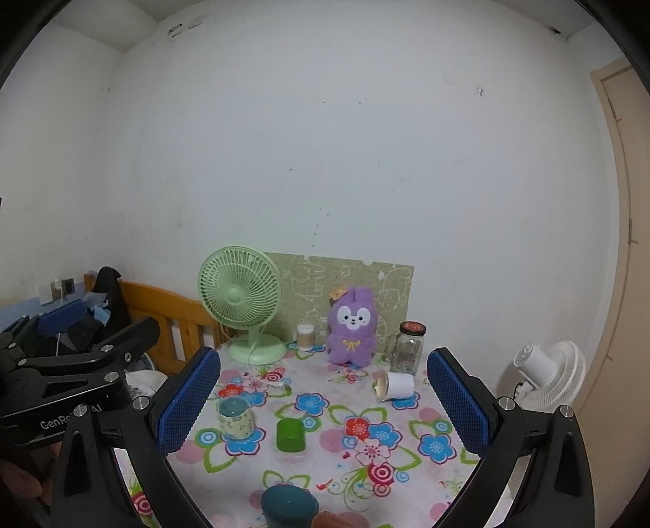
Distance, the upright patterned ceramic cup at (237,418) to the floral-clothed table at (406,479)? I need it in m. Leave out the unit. 0.308
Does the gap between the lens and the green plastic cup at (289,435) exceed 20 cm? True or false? true
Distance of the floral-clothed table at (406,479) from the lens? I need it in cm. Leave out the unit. 29.6
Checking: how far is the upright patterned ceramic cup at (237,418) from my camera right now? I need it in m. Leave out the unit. 0.361
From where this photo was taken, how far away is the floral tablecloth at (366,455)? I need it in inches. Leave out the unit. 14.3
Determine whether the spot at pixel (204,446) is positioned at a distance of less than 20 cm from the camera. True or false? false
